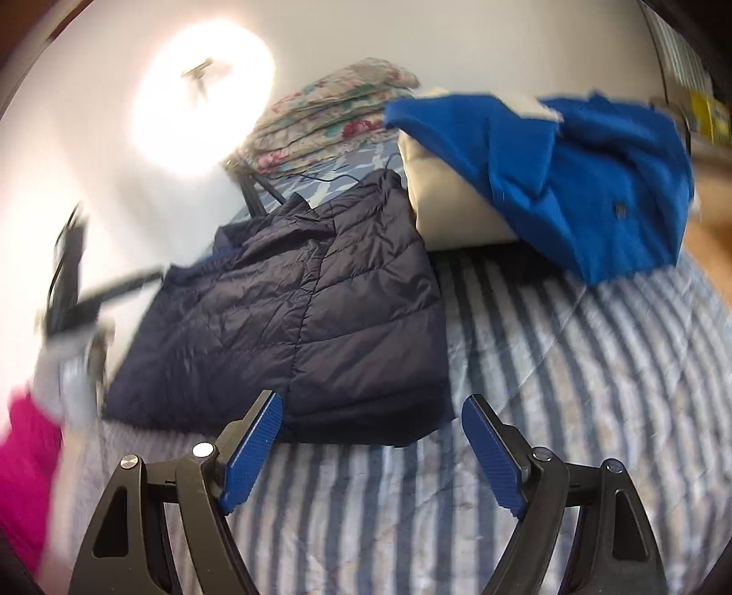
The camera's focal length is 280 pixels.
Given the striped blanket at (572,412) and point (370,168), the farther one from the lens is point (370,168).
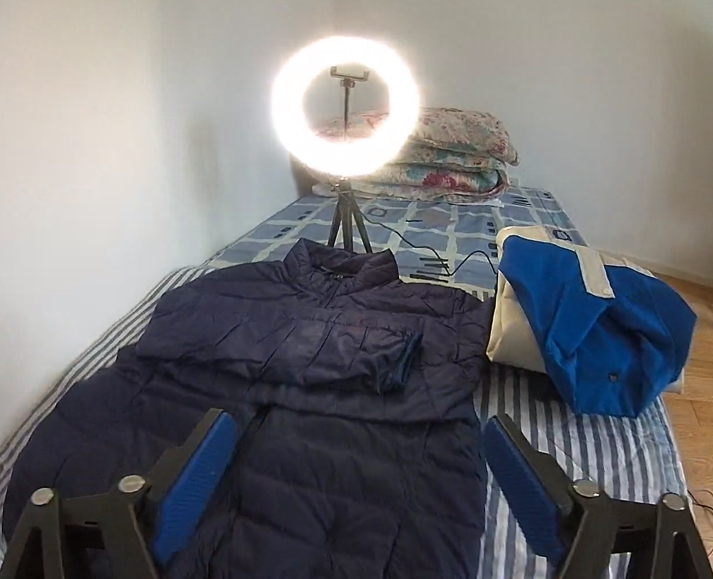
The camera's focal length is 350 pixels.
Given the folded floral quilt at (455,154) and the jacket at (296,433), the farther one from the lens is the folded floral quilt.
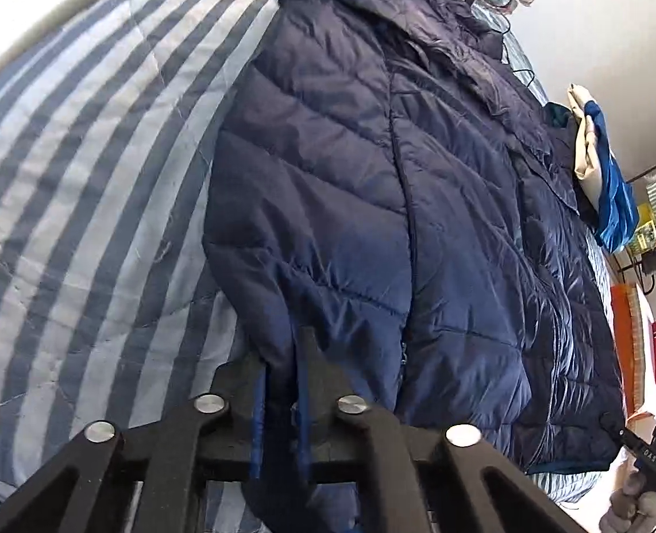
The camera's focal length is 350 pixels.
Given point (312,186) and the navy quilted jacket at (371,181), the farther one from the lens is the navy quilted jacket at (371,181).
